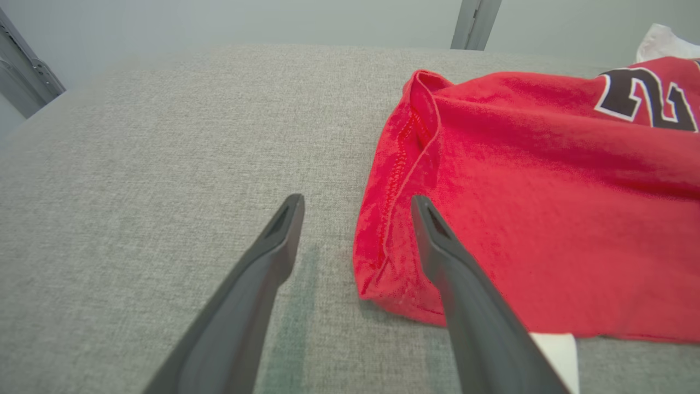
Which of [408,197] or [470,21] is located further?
[470,21]

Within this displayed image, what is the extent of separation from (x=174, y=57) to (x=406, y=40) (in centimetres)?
45.2

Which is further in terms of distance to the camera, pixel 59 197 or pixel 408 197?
pixel 59 197

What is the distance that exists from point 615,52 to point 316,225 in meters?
0.805

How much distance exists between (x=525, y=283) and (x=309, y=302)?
9.2 cm

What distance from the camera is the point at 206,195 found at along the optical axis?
148 millimetres

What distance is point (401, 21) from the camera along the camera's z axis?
1.750 ft

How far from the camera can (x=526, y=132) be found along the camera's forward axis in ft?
0.474

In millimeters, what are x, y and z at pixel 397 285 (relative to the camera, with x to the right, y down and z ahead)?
(17, 35, 95)

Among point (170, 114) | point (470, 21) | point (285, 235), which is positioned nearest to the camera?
point (285, 235)

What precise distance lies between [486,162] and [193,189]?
0.556 ft

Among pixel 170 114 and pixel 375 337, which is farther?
pixel 170 114

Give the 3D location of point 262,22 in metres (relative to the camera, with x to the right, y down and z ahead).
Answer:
(-0.181, -0.342, 0.540)

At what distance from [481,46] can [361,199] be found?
59.6cm

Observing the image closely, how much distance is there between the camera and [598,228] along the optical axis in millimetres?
121

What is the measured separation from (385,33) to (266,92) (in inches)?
17.20

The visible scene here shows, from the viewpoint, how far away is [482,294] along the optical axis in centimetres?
6.4

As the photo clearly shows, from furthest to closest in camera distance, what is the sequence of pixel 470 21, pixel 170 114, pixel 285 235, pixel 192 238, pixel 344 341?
pixel 470 21 → pixel 170 114 → pixel 192 238 → pixel 344 341 → pixel 285 235

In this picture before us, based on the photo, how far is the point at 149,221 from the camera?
0.452ft

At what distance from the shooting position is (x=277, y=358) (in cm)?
10.1

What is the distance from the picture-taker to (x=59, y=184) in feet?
0.517

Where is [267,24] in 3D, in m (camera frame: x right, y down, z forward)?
(-0.172, -0.339, 0.543)

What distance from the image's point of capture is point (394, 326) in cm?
10.7
